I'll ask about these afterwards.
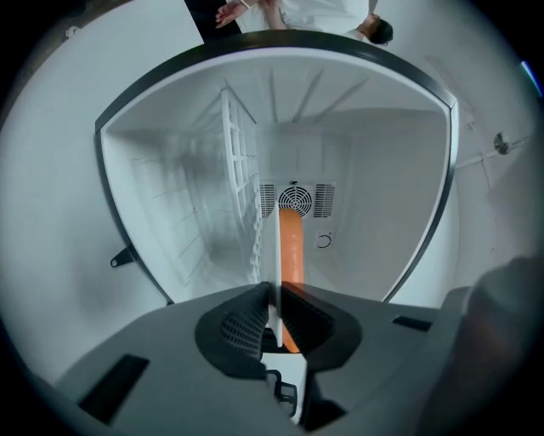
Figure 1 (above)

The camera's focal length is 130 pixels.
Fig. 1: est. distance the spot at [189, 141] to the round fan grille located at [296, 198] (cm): 28.4
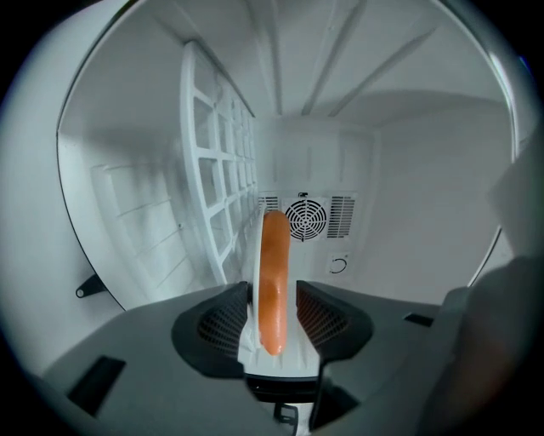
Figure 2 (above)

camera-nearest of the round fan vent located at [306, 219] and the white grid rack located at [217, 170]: white grid rack
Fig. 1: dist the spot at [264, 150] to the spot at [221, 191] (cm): 13.8
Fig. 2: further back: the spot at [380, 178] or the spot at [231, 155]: spot at [380, 178]
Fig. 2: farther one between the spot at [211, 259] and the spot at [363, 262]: spot at [363, 262]
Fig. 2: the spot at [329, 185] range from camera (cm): 21.4
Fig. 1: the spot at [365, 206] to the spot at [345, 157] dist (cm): 12.1
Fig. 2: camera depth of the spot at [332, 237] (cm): 25.2
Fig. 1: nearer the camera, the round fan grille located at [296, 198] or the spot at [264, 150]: spot at [264, 150]
